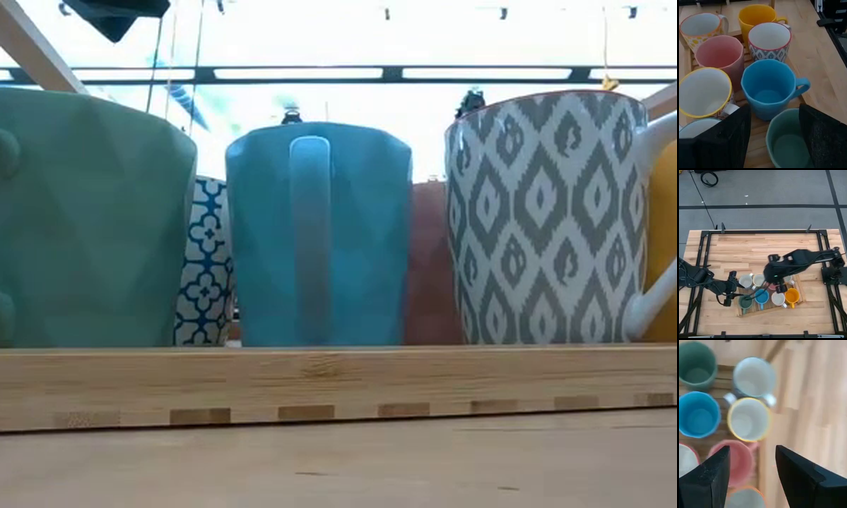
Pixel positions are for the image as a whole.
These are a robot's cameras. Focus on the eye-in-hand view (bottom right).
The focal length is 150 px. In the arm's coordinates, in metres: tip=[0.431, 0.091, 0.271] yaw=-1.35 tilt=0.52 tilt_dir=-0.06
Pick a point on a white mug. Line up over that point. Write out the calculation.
White mug: at (753, 374)
Going straight down, the gripper lands at: (728, 447)
Gap right in the image ~ 0.047 m
Gap up in the image ~ 0.160 m
Image right, in the arm's axes = (cos(yaw), sin(yaw)) = (cos(-1.35), sin(-1.35)) = (0.219, -0.976)
Image up, in the arm's axes = (-sin(yaw), cos(yaw)) = (0.976, 0.219)
Move = gap right * image right + gap up * image up = 0.047 * (0.219, -0.976) + 0.160 * (0.976, 0.219) = (0.166, -0.011) m
New position = tip + move = (0.431, 0.091) + (0.166, -0.011) = (0.597, 0.080) m
Length of the move = sqrt(0.166**2 + (-0.011)**2) = 0.166 m
Lined up already (within 0.02 m)? 0.166 >= 0.02, so no
